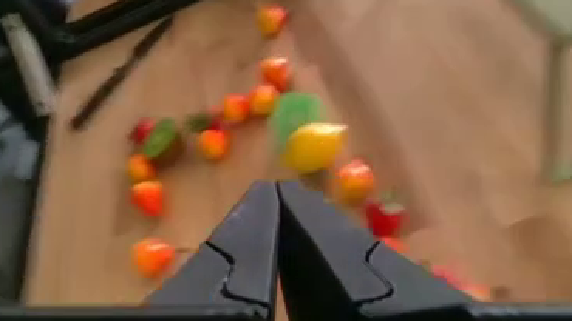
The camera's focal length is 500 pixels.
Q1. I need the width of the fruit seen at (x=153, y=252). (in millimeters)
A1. 37 millimeters

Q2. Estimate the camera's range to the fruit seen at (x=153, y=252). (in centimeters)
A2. 45.8 centimeters

